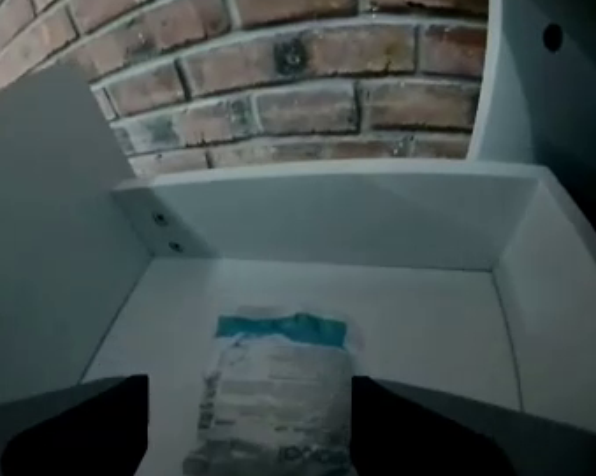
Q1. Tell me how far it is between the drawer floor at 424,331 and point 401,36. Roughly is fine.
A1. approx 25 centimeters

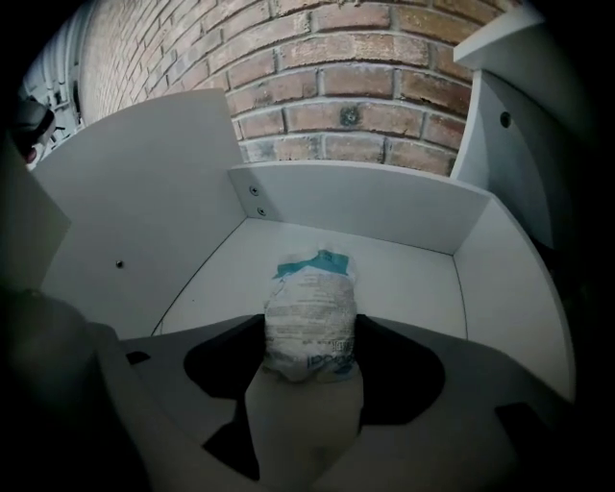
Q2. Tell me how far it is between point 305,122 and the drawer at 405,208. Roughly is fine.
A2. approx 24 centimeters

